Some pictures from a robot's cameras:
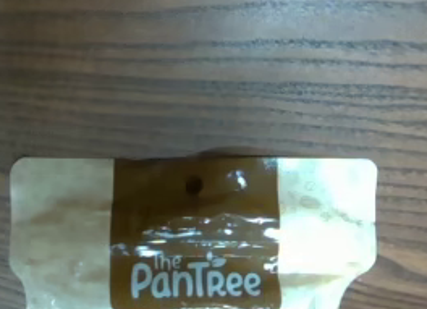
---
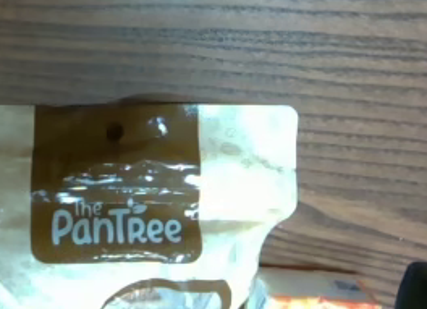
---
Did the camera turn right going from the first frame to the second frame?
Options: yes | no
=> yes
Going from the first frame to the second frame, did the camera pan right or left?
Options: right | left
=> right
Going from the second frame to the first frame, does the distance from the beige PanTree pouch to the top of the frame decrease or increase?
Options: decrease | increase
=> increase
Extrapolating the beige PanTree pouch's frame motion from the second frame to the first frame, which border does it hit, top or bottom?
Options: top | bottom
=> bottom
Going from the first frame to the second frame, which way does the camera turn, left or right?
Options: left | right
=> right
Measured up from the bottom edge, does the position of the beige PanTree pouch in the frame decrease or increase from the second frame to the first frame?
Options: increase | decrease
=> decrease
